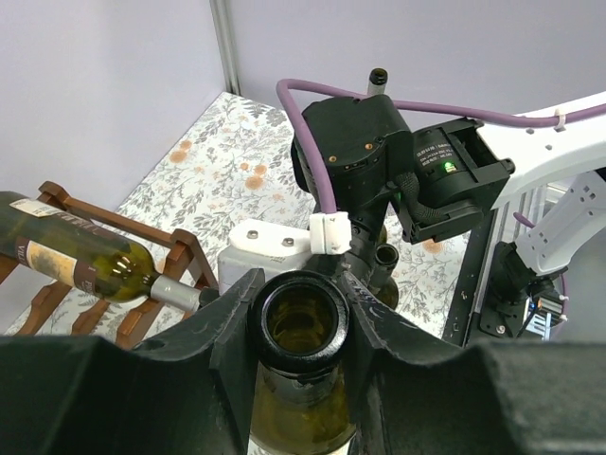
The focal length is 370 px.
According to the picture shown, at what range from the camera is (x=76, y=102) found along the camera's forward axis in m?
0.613

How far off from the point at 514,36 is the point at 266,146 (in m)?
0.542

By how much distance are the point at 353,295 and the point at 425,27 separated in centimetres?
73.5

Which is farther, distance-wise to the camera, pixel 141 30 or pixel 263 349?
pixel 141 30

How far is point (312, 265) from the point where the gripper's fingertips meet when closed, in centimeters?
2.6

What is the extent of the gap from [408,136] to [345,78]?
2.286 feet

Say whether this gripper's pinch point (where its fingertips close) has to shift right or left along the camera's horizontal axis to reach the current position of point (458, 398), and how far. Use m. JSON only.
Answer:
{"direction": "right", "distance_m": 0.020}

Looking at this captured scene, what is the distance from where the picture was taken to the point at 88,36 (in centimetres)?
59.2

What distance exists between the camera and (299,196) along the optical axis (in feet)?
2.668

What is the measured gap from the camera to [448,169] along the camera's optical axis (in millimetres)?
267

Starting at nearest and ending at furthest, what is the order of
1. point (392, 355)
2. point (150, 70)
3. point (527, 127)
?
point (392, 355), point (527, 127), point (150, 70)

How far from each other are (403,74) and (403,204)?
61.2 centimetres

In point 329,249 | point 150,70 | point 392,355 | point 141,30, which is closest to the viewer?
point 392,355

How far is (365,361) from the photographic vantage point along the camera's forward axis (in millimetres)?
86

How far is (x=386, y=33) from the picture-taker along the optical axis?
0.731m

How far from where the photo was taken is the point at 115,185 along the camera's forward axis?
767mm

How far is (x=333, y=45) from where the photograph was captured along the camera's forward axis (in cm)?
80.1

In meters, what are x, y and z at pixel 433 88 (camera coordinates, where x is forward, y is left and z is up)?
(0.778, -0.273, 0.302)

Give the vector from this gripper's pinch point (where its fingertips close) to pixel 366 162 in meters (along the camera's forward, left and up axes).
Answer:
(0.064, -0.038, 0.059)

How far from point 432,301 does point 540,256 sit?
0.673 feet

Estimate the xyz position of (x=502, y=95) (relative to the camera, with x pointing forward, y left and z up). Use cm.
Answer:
(72.7, -39.3, 27.0)

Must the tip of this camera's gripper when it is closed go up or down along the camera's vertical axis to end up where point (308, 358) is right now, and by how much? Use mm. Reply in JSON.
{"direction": "down", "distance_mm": 17}

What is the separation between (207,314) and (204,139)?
875 mm

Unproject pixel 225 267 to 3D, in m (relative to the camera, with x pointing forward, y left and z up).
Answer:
(0.180, 0.038, -0.018)

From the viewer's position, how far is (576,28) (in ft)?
1.946

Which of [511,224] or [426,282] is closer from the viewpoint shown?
[426,282]

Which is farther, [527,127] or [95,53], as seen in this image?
[95,53]
